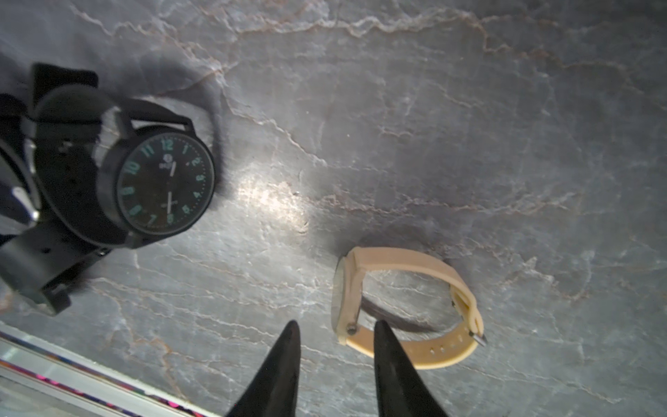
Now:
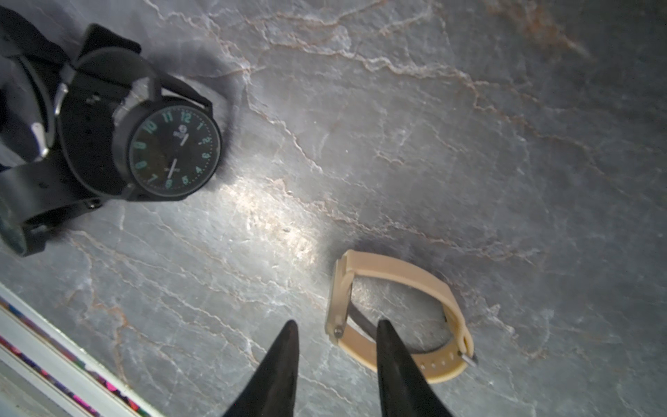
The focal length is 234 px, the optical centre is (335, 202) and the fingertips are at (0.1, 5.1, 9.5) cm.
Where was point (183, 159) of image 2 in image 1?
[178, 189]
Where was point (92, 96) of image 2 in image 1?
[63, 143]
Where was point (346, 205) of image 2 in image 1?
[359, 193]
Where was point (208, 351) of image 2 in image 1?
[253, 358]
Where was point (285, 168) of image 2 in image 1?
[286, 169]
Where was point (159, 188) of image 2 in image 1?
[162, 226]
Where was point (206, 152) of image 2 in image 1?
[200, 174]
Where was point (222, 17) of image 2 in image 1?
[175, 15]
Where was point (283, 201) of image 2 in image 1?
[292, 203]
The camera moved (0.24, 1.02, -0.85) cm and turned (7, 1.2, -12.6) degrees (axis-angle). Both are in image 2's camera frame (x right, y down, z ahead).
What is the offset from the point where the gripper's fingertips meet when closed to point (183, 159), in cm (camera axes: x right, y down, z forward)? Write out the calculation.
Match in image 1: (178, 189)
Lens distortion: small, but non-square pixels can throw off triangulation
Depth by eye ≈ 10.2 cm
Right of the camera = (x - centre x) · depth / focal length = (183 - 335) · 10.2 / 234 = -6.6 cm
Down from the camera = (y - centre y) · depth / focal length = (159 - 202) · 10.2 / 234 = -1.9 cm
From the fingertips = (right, down, depth) - fingertips = (-6.6, -1.9, 10.2) - (0.1, 5.1, 9.5) = (-6.7, -7.0, 0.7) cm
Between the fingers? no
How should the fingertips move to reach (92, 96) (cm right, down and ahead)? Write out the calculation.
Match in image 1: (63, 143)
Lens distortion: small, but non-square pixels can throw off triangulation
Depth by eye ≈ 11.1 cm
Right of the camera ≈ -11.5 cm
Down from the camera ≈ -4.7 cm
From the fingertips = (right, down, depth) - fingertips = (-11.5, -4.7, 11.1) - (0.1, 5.1, 9.5) = (-11.6, -9.8, 1.6) cm
Between the fingers? no
